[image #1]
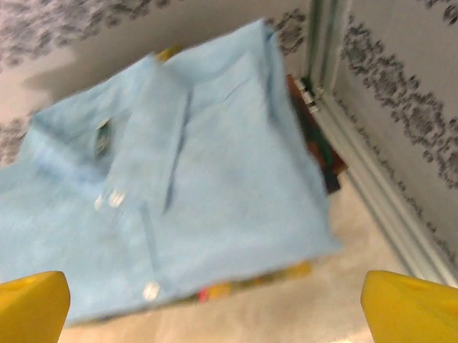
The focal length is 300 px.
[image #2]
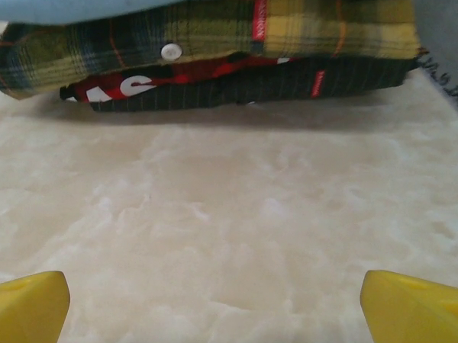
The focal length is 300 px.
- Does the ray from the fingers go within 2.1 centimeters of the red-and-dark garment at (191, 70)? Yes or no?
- no
